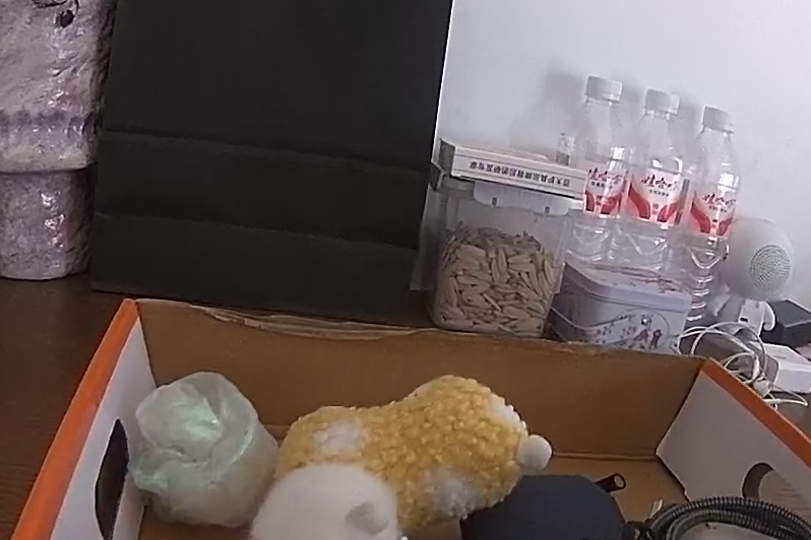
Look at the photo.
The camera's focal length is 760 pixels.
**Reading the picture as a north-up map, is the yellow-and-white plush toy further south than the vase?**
yes

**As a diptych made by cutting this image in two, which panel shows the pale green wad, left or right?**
left

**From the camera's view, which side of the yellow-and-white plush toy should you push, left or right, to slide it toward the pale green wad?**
right

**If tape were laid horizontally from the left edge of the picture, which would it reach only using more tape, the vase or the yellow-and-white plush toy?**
the yellow-and-white plush toy

